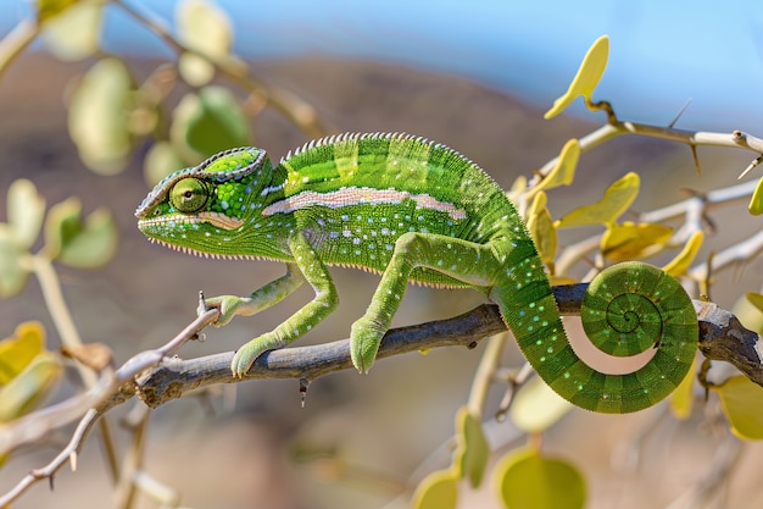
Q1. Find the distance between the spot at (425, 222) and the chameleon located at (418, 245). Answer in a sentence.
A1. The chameleon located at (418, 245) lies at a distance from the spot at (425, 222) of about 19 mm.

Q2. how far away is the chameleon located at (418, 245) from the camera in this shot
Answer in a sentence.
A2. The chameleon located at (418, 245) is at a depth of 443 mm.

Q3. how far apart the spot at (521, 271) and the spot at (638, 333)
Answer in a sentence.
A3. The straight-line distance between the spot at (521, 271) and the spot at (638, 333) is 48 mm.

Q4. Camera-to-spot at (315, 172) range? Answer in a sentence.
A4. The distance from the camera to the spot at (315, 172) is 479 mm.

